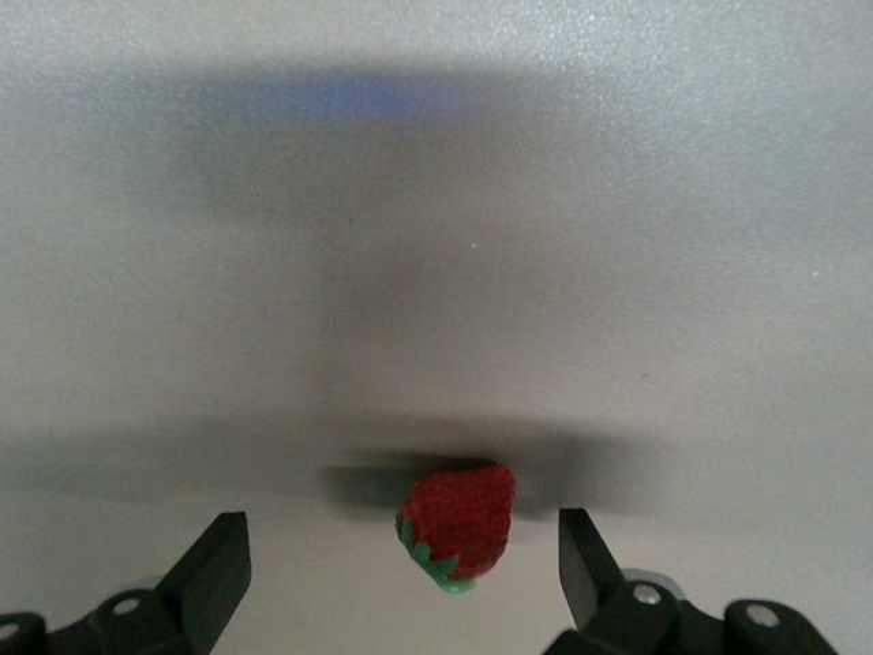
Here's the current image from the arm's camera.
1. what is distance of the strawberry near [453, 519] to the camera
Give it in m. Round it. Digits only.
0.14
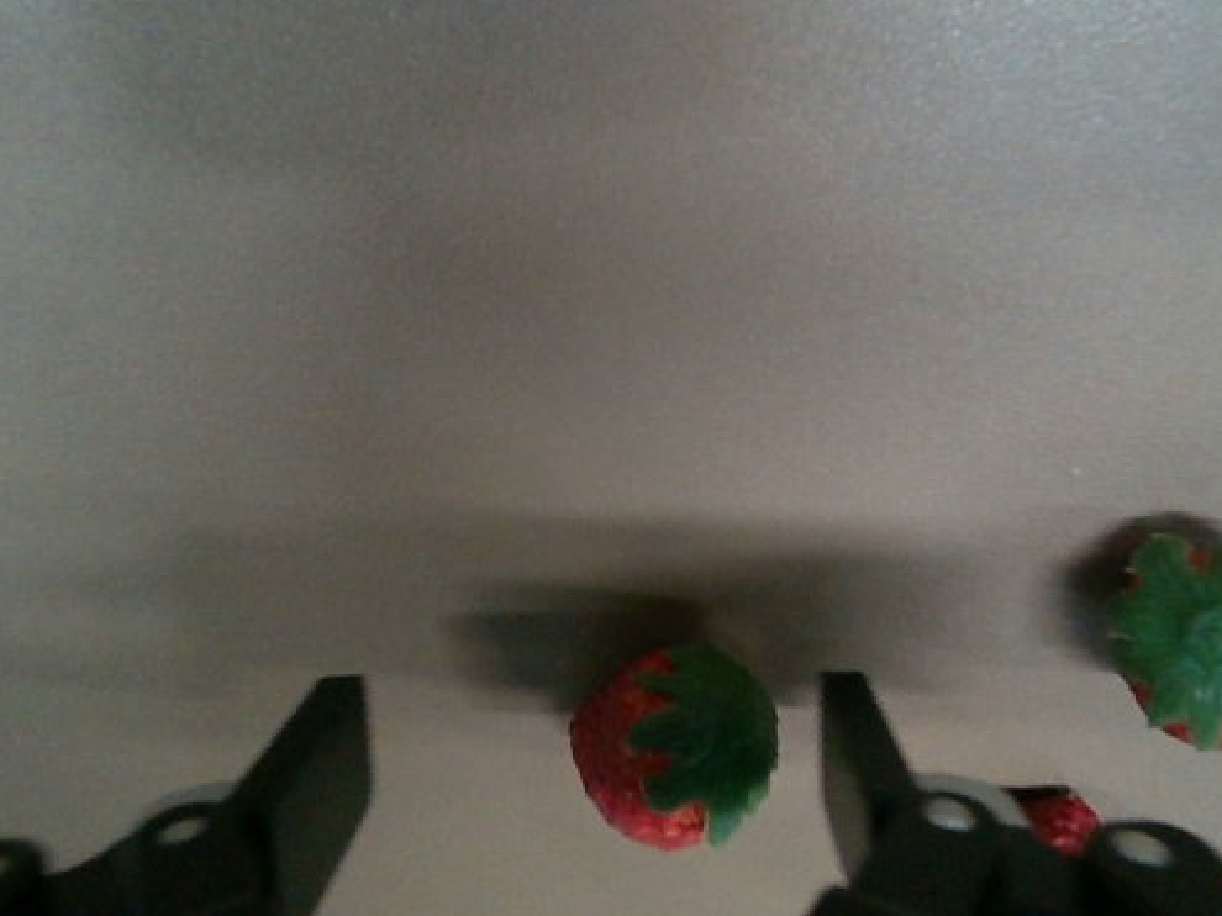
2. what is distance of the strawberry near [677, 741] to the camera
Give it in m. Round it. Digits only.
0.15
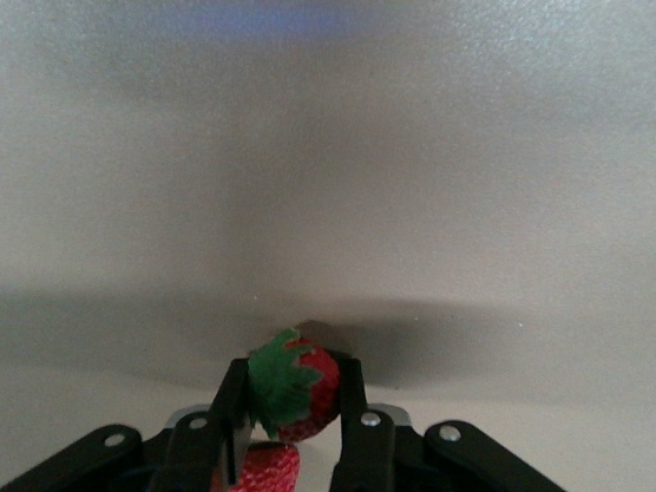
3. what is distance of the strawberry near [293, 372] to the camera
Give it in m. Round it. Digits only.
0.13
